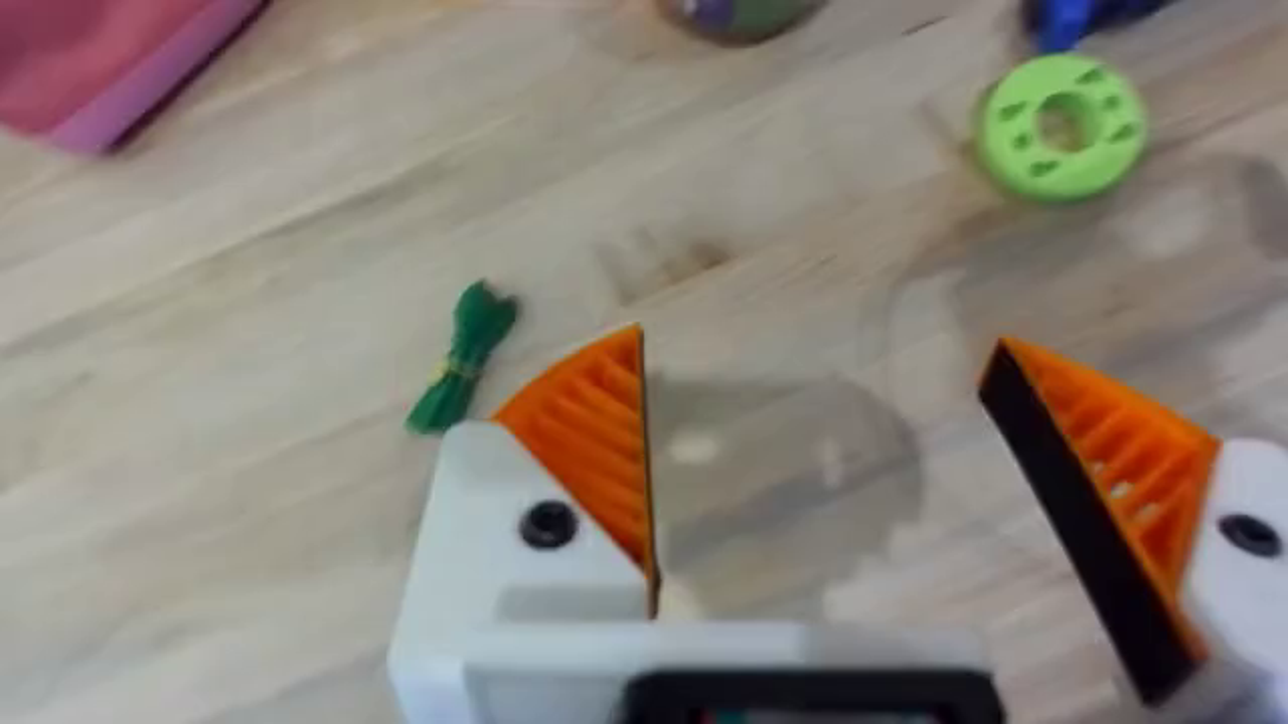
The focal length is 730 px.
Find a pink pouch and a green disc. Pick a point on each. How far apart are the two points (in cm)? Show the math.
Pink pouch: pixel (101, 57), depth: about 45.0 cm
Green disc: pixel (1067, 89), depth: about 44.6 cm
Offset in the image plane: about 59.1 cm
Depth offset = 45.0 - 44.6 = 0.4 cm
Distance = sqrt(offset in the image plane^2 + depth offset^2) = sqrt(59.1^2 + 0.4^2) = 59.1 cm
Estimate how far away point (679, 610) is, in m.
0.43
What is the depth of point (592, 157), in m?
0.49
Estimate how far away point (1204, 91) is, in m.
0.48
